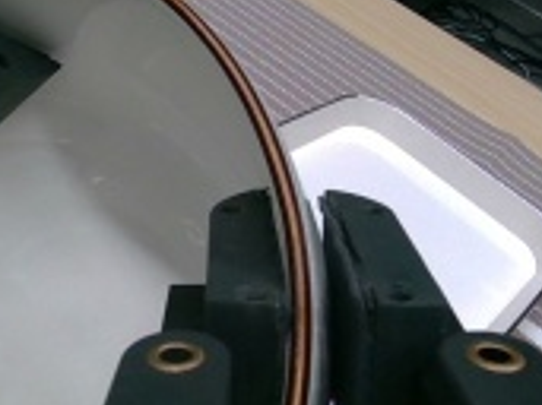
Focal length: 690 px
> What's the length of the vector from pixel column 118, row 194 to pixel column 458, row 105 in inches? Roughly is fine.
16 in.
> Check the photo: how much farther is pixel column 489, row 4 than pixel column 416, row 188 in inches? Roughly is fine.
76 in.
> Could you work out the distance between pixel column 223, row 172 and pixel column 489, row 4 in inches? Roughly is fine.
95 in.
> distance from camera to pixel column 118, row 194 in inches? Roughly is fine.
5 in.
> What's the 3D distance pixel column 156, row 188 to pixel column 416, row 188 in inches? Roughly is fine.
11 in.
> Between pixel column 458, row 105 and pixel column 74, row 121, which is nearer the lens?
Pixel column 74, row 121.
